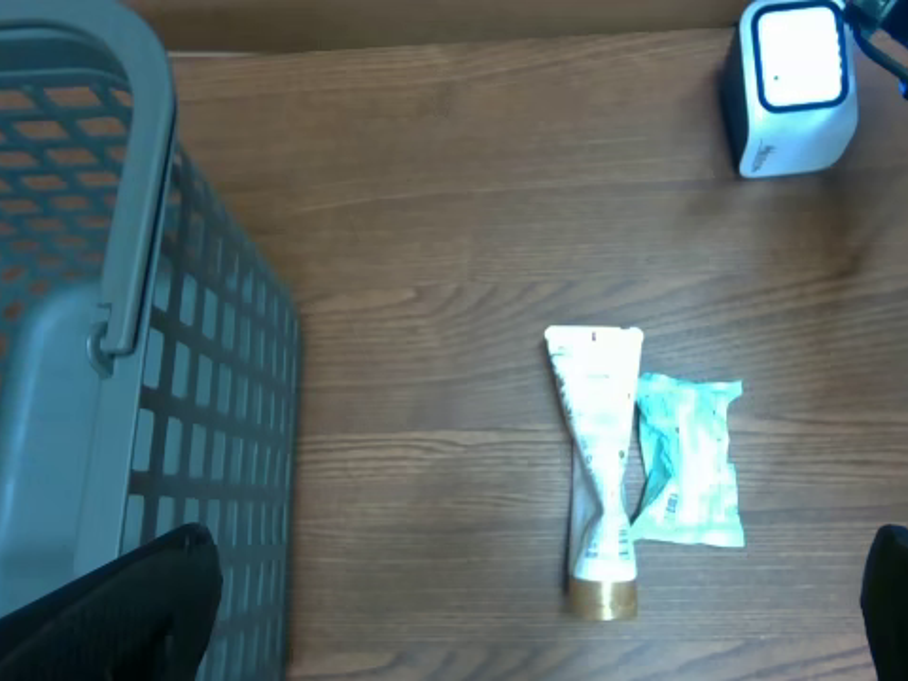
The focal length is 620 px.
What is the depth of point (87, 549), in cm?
21.7
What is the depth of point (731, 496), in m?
0.446
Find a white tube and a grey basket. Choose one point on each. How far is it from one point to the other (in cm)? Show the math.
White tube: pixel (593, 350), depth: about 47.2 cm
Grey basket: pixel (114, 337), depth: about 22.7 cm
Difference across the image: about 20.3 cm
Depth difference = 47.2 - 22.7 = 24.5 cm
Total distance = sqrt(difference across the image^2 + depth difference^2) = sqrt(20.3^2 + 24.5^2) = 31.8 cm
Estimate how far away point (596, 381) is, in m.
0.461
